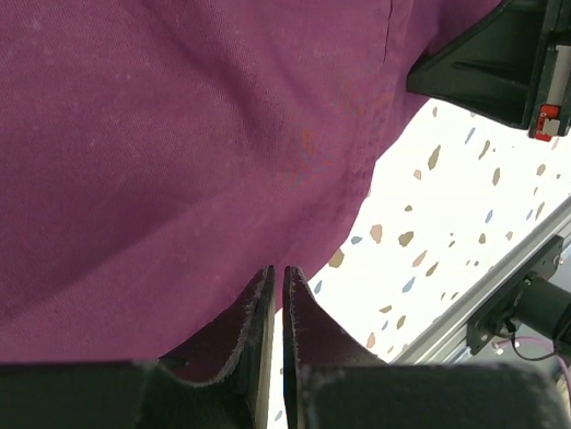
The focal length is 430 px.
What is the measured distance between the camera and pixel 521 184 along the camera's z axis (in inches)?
17.40

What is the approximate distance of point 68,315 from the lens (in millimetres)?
151

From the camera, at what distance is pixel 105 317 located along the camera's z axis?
15.9cm

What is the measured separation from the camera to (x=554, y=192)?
50.8 centimetres

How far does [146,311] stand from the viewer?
169mm

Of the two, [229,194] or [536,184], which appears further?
[536,184]

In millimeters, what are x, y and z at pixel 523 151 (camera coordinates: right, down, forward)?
(239, -63, 413)

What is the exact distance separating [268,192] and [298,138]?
0.085ft

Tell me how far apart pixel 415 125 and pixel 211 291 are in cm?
19.2

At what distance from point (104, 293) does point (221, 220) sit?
50 mm

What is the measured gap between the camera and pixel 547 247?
21.46 inches

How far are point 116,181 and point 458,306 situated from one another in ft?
1.406

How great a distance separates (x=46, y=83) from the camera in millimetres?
120

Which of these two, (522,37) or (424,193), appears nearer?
(522,37)

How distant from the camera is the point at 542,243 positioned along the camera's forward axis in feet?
1.766

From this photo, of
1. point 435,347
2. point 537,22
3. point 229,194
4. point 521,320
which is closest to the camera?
point 229,194

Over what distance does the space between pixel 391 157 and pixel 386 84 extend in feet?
0.305

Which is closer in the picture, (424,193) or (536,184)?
(424,193)

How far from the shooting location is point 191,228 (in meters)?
0.166

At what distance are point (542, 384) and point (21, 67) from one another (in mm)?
134

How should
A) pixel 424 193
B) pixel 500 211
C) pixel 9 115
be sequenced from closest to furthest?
pixel 9 115
pixel 424 193
pixel 500 211

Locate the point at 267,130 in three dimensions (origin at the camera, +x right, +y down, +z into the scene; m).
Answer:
(-0.007, -0.032, 0.164)

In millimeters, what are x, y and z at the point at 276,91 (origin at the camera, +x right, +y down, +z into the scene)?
(-3, -45, 155)
